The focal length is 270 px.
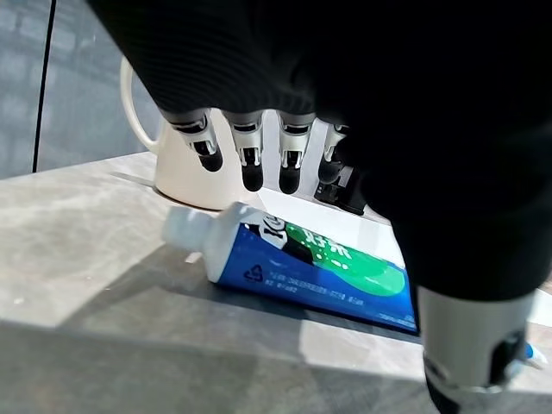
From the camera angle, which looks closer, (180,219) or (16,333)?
(16,333)

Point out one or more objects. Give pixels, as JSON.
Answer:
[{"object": "cream cup", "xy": [191, 170]}]

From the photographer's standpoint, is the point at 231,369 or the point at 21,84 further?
the point at 21,84

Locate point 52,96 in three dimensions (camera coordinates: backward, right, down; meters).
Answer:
(-0.412, -0.353, -0.198)

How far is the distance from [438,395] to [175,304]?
3.39 inches

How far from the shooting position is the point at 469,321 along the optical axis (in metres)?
0.055

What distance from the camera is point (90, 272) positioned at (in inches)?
3.92

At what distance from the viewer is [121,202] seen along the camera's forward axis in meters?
0.179

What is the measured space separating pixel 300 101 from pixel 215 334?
80 mm

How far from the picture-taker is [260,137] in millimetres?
139

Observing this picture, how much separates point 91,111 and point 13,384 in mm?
479

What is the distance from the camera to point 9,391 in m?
0.073

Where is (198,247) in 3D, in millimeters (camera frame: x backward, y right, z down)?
(-110, -33, 10)

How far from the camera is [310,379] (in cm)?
9.6

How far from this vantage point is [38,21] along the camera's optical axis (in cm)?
38.3

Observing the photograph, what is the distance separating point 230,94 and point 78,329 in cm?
7.9

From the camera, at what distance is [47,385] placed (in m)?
0.075

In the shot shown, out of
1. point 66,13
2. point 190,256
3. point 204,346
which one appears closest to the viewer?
point 204,346
